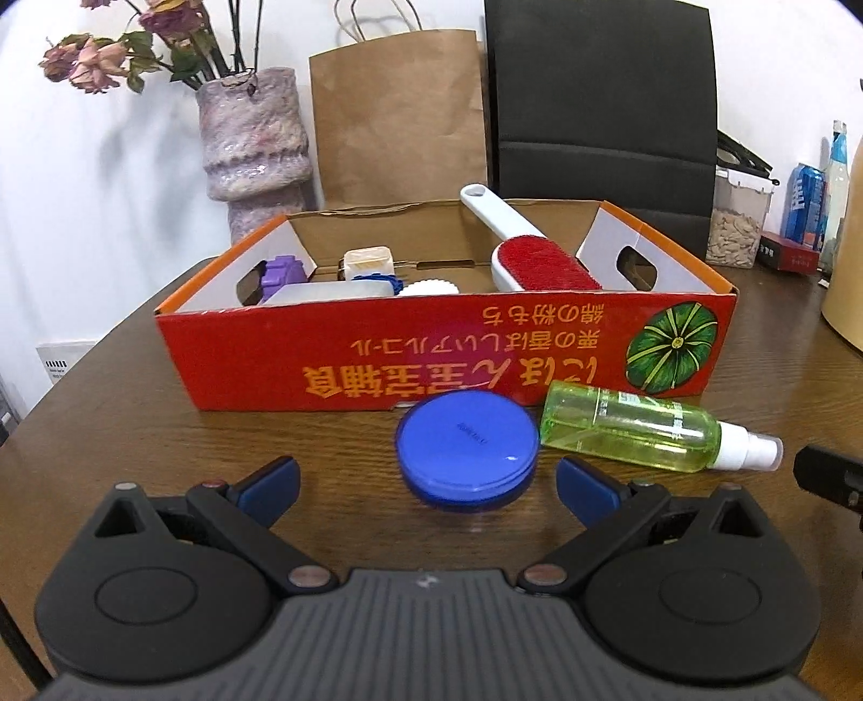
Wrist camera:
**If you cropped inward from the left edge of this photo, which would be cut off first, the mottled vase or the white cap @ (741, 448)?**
the mottled vase

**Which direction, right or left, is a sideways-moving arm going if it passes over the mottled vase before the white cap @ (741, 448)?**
right

